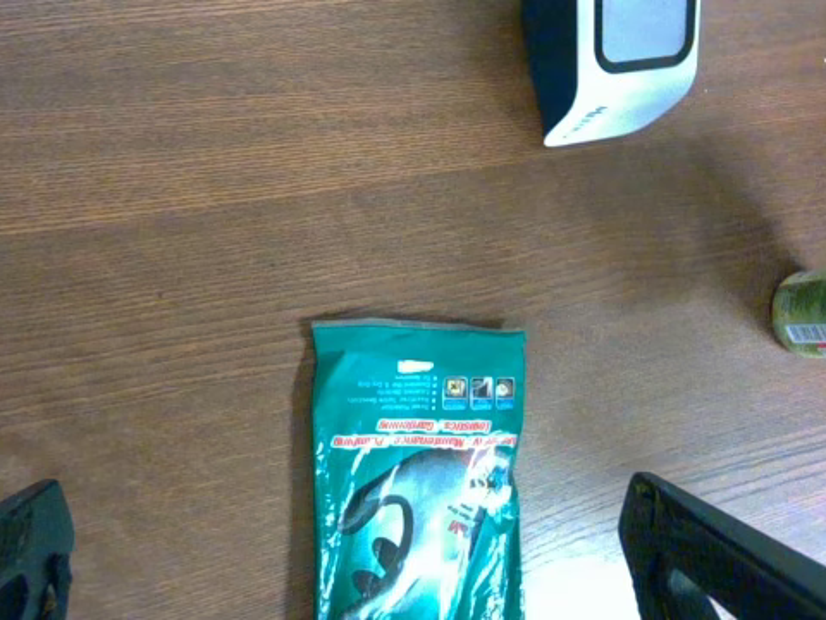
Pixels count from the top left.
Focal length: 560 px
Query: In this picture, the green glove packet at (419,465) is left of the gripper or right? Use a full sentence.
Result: Relative to the end effector, the green glove packet at (419,465) falls on the right.
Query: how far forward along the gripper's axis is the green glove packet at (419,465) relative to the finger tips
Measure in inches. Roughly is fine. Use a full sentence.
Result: Measured along the approach axis, the fingertips are short of the green glove packet at (419,465) by 8 inches.
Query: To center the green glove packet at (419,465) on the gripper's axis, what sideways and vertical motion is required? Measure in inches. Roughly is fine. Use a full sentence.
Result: The in-plane displacement from the gripper axis to the green glove packet at (419,465) amounts to 2 inches right and 6 inches down.
